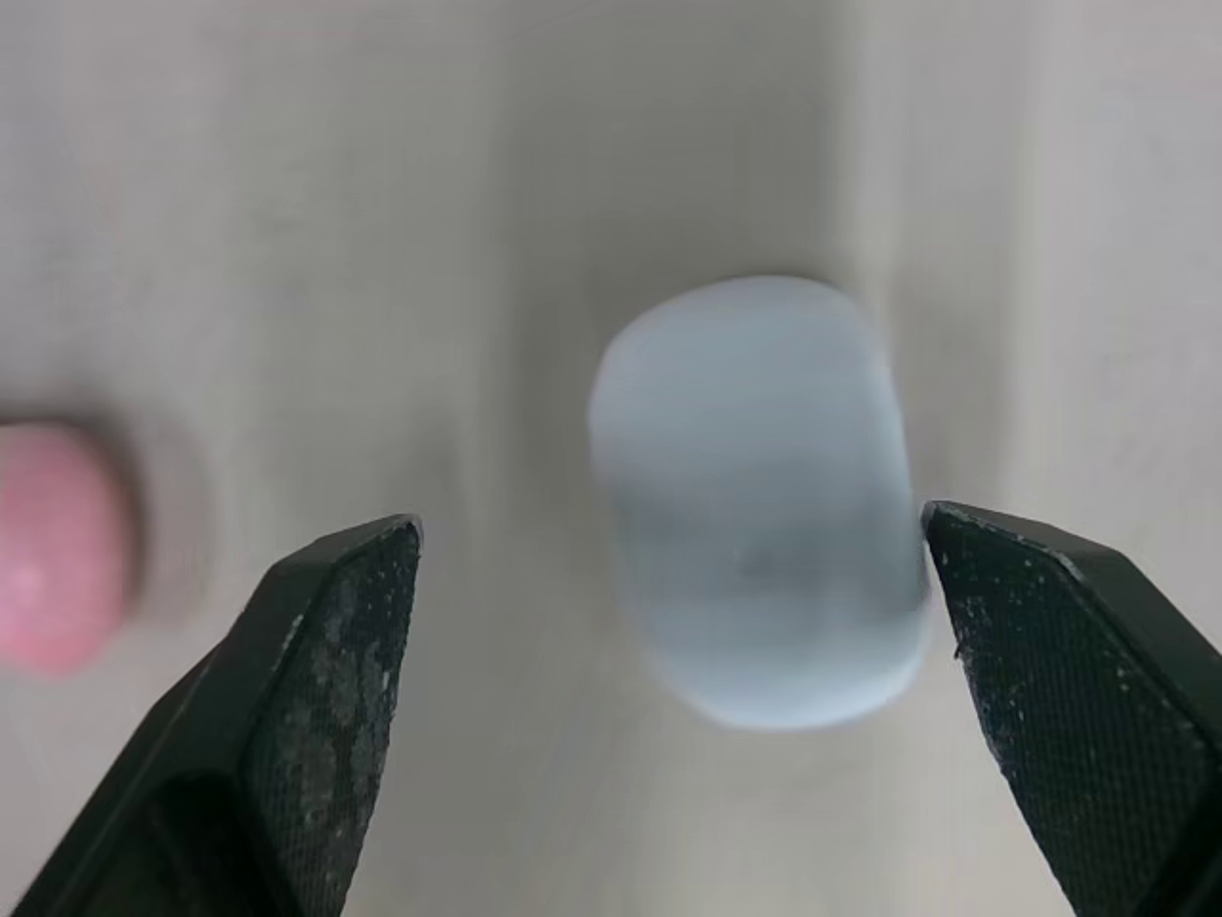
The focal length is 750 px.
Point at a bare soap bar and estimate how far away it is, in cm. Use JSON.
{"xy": [749, 457], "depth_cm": 10.4}
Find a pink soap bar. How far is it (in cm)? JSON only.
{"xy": [65, 526], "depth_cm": 12.7}
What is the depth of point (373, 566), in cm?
8.3
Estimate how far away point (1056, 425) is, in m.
0.11
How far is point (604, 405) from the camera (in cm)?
11.6
